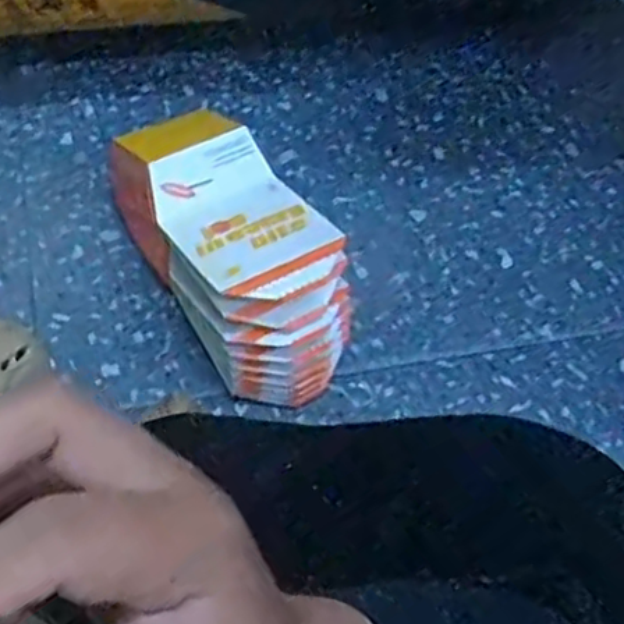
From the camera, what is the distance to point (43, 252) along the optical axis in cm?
71.4

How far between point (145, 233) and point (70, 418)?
0.51 m

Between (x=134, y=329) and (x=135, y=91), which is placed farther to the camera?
(x=135, y=91)

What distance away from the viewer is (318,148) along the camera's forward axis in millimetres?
796

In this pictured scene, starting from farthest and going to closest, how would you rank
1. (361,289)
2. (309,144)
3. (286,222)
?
(309,144)
(361,289)
(286,222)

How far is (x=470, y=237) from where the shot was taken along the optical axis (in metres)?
0.75

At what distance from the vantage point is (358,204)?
765 mm

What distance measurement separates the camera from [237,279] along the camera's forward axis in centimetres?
59.2

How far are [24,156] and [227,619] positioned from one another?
64.9 cm

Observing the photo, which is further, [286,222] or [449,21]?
[449,21]

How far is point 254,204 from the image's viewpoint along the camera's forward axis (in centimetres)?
66.8

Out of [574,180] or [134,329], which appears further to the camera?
[574,180]

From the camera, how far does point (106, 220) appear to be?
735 mm

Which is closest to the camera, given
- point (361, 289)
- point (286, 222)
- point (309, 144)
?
point (286, 222)

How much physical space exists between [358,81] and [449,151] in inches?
4.44

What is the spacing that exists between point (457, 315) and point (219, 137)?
0.785 ft

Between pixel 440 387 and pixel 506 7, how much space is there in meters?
0.34

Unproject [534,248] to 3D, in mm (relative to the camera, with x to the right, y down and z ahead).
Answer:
(186, -54, 748)

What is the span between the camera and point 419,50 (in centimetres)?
79.0

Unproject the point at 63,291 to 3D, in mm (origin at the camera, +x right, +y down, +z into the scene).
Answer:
(-204, -17, 702)

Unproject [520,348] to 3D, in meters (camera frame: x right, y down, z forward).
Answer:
(0.163, 0.028, 0.705)

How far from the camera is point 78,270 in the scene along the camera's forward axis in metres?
0.71

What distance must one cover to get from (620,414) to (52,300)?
45.2cm
